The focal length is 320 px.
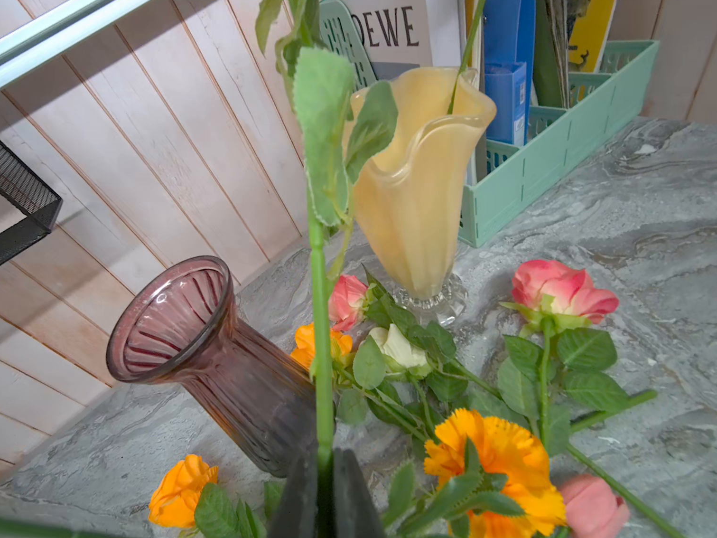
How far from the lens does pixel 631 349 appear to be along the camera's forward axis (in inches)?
12.49

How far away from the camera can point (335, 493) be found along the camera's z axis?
74 millimetres

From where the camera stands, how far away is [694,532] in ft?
0.77

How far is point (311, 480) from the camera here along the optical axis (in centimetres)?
7.7

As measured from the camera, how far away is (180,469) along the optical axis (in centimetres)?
29.9

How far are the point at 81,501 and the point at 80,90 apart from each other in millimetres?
479

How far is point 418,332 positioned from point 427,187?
0.14 m

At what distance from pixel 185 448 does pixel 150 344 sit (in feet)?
0.77

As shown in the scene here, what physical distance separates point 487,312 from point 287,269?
311mm

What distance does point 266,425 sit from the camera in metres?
0.25

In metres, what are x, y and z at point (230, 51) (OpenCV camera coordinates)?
(-0.179, -0.282, 0.435)

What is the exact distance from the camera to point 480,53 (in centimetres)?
35.7

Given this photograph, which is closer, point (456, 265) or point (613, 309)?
point (613, 309)

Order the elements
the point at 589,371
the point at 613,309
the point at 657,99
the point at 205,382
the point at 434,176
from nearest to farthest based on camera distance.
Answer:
the point at 205,382, the point at 434,176, the point at 589,371, the point at 613,309, the point at 657,99

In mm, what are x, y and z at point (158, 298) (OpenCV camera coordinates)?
(-153, 21, 227)

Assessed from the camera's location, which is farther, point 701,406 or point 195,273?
point 701,406

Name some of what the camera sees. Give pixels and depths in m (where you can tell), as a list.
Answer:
- white cover [390, 28]: 0.347 m
- upright green stem [321, 335]

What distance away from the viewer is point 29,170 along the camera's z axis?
31.4cm
